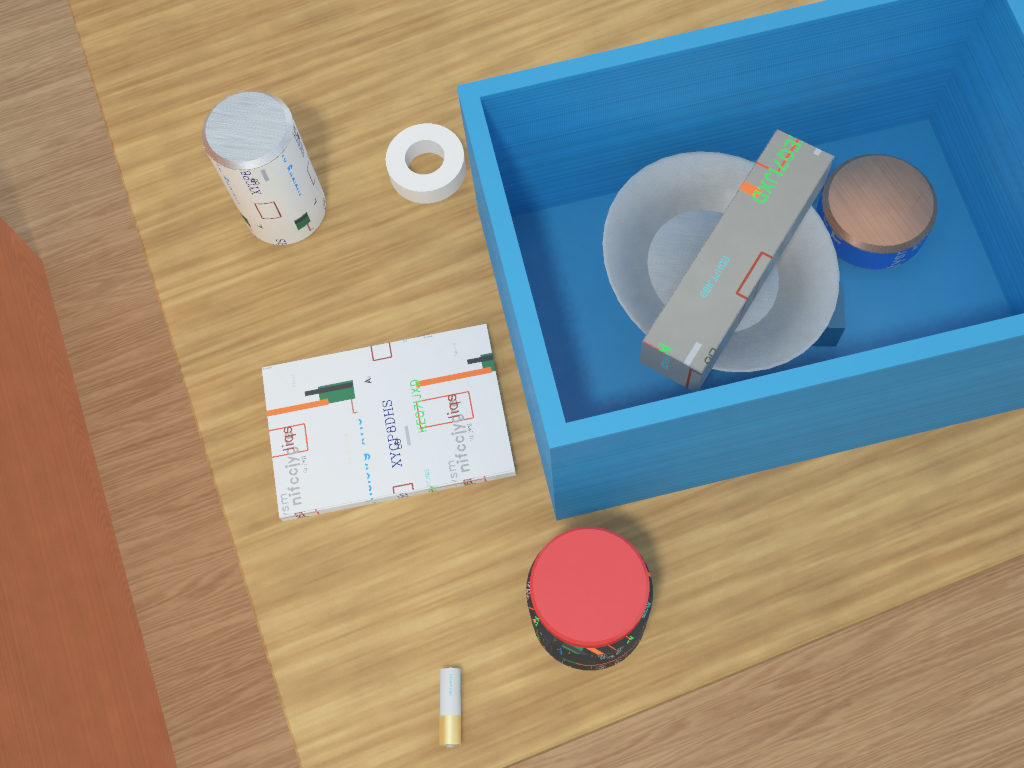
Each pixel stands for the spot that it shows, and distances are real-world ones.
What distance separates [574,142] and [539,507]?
0.870 feet

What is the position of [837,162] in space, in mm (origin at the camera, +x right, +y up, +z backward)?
(258, 175, -932)

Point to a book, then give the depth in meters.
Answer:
[386, 422], 0.868 meters

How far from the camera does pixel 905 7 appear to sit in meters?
0.79

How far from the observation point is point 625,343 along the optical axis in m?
0.89

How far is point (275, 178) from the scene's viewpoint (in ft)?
2.78

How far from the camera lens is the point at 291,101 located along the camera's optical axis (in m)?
0.99

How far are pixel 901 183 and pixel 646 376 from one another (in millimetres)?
240

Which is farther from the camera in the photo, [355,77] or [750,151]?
[355,77]

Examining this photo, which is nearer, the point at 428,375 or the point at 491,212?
the point at 491,212

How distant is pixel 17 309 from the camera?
149.2 centimetres

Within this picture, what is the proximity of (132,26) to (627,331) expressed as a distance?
1.690ft

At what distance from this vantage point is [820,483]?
2.768ft

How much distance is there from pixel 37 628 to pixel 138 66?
1.833ft

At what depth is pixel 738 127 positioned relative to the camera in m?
0.89

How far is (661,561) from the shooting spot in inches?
32.69

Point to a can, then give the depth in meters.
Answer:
(877, 210), 0.876 meters

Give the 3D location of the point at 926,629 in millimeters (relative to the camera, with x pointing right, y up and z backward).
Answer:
(506, -300, -1437)

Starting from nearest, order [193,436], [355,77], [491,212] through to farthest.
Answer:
[491,212] < [355,77] < [193,436]
